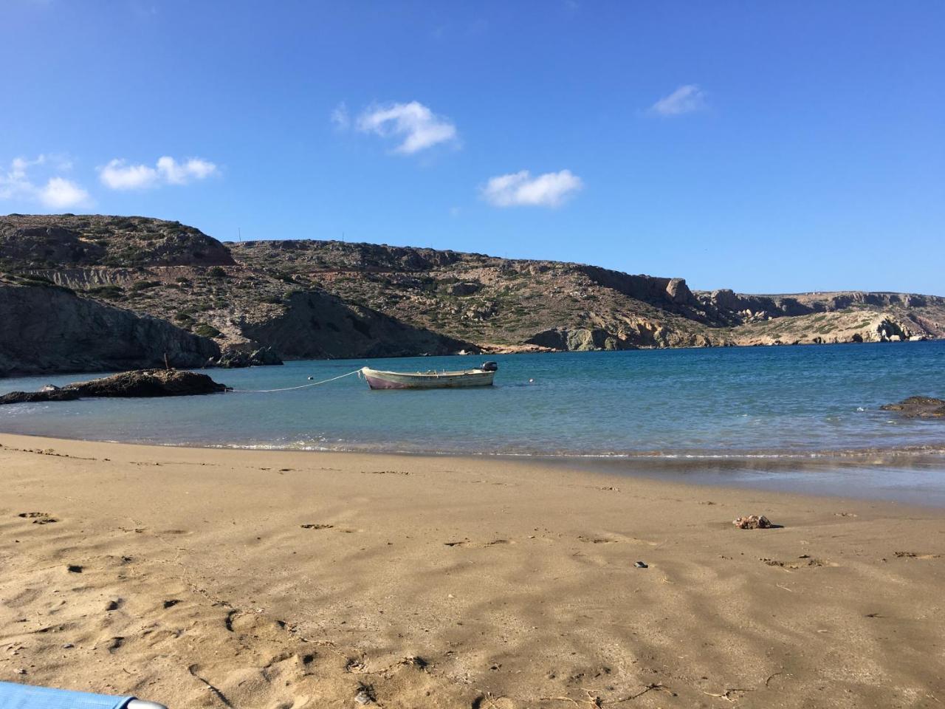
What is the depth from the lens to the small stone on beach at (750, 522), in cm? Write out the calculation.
Edges: (732, 522), (771, 522)
True size across the view ≈ 36.4 cm
Apparent size = 771 − 732 = 39 px
Focal length ≈ 630 px
Distance from the camera = focal length × true size / apparent size = 630 × 36.4 / 39 = 588.0 cm
